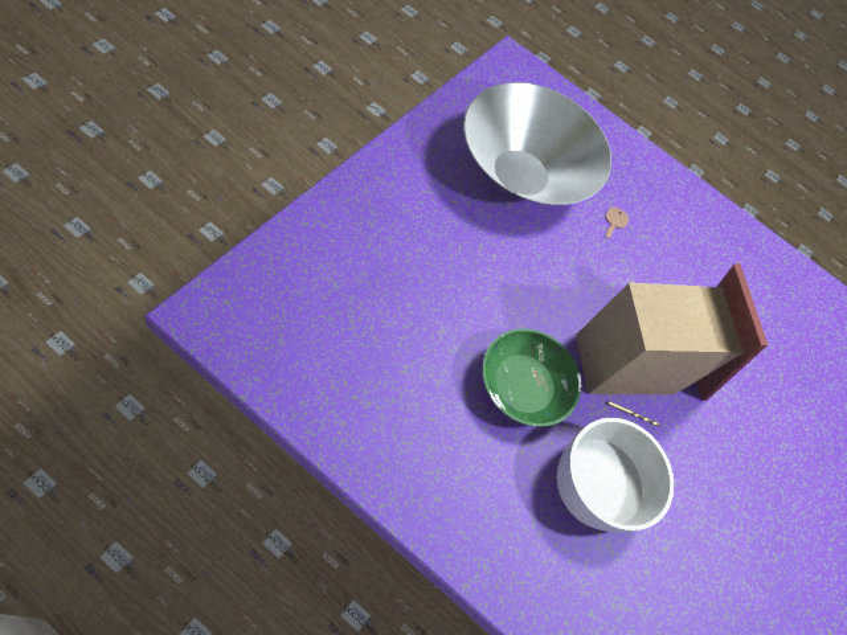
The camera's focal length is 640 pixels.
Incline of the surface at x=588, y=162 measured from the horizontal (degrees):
47°
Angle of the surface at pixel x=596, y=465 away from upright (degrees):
90°
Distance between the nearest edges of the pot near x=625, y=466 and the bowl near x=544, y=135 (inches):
9 inches
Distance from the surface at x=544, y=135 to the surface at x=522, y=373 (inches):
13 inches
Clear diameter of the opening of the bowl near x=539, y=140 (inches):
7 inches
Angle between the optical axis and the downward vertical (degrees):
30°
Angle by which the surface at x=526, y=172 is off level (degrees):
0°
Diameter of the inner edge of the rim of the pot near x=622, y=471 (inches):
4 inches
